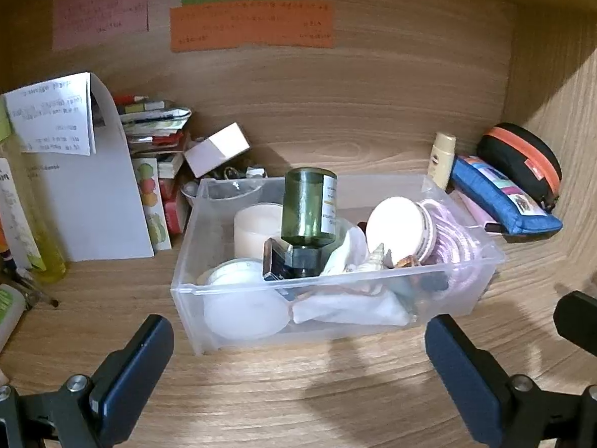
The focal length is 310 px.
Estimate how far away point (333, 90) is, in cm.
38.9
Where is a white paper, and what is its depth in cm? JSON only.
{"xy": [88, 198], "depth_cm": 27.7}
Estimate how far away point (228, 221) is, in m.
0.34
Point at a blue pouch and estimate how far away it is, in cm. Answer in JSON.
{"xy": [517, 212], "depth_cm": 31.7}
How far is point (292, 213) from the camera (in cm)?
22.2
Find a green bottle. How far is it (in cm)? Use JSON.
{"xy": [309, 198], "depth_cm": 21.9}
